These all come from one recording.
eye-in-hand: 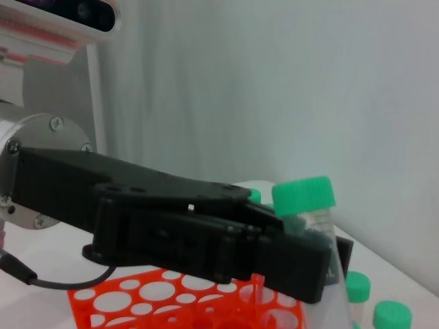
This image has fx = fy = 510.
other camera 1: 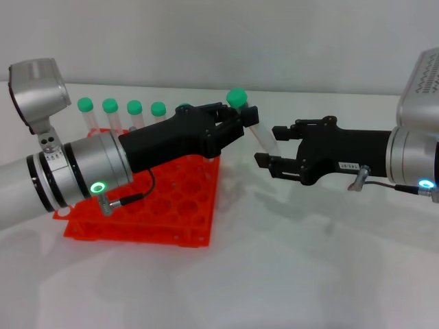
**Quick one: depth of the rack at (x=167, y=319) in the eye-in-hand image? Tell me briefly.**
Roughly 0.416 m.

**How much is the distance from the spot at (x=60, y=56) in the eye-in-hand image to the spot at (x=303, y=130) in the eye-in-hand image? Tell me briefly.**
I get 0.492 m.

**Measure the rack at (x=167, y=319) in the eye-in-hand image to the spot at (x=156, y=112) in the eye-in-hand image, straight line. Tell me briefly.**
Close to 0.782 m.

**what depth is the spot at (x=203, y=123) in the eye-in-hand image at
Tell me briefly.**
Roughly 0.943 m.

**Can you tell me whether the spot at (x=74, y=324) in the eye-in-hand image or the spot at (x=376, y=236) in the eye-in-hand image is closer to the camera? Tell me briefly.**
The spot at (x=74, y=324) in the eye-in-hand image is closer to the camera.

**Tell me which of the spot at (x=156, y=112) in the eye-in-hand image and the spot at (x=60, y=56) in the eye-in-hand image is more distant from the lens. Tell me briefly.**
The spot at (x=156, y=112) in the eye-in-hand image is more distant.

